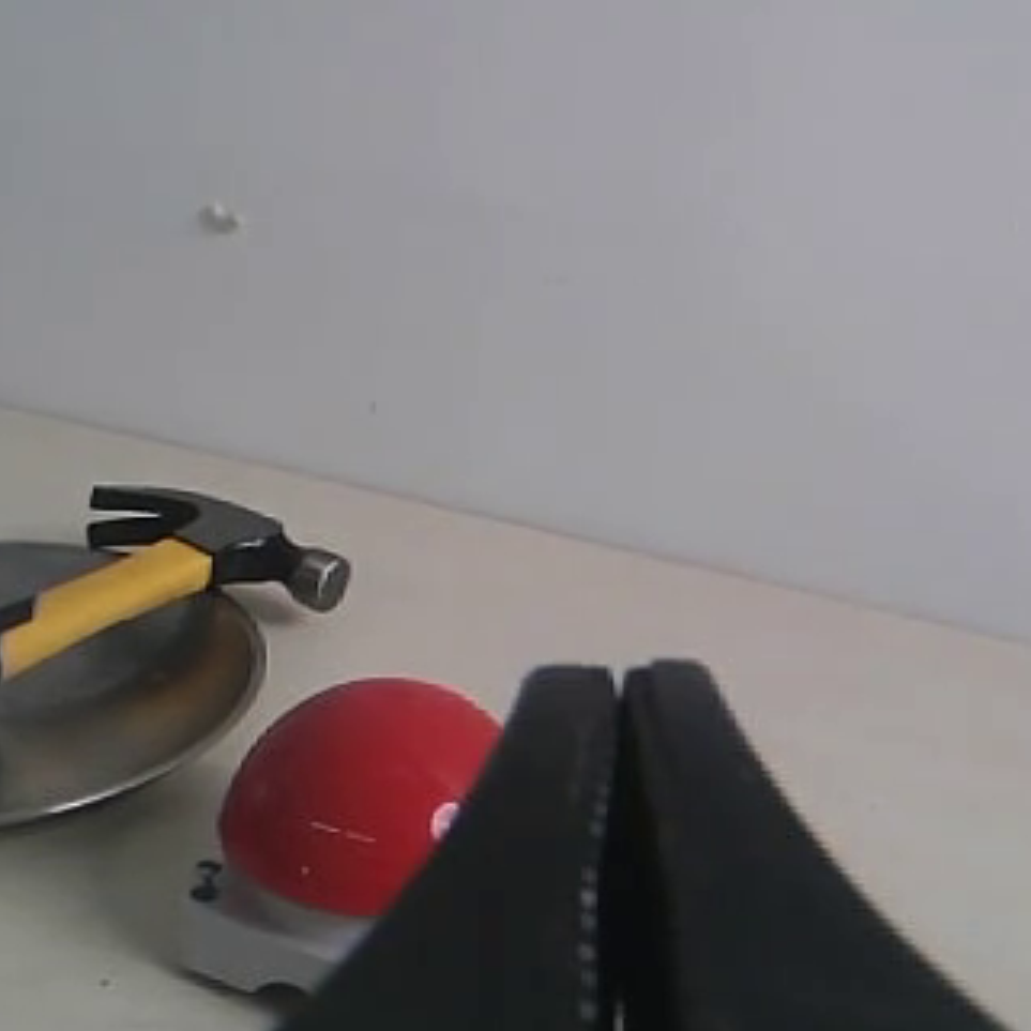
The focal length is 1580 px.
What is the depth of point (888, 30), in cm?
65.2
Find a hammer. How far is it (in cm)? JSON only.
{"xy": [203, 544], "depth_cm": 61.8}
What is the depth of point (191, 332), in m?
0.81
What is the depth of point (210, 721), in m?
0.56
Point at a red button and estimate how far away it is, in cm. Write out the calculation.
Location: (338, 804)
Endpoints: (281, 896), (414, 683)
Apparent size = sqrt((414 - 281)^2 + (896 - 683)^2) = 251 px
Physical size: about 6.7 cm
Distance from the camera = focal length * physical size / apparent size = 1580 * 6.7 / 251 = 42.2 cm
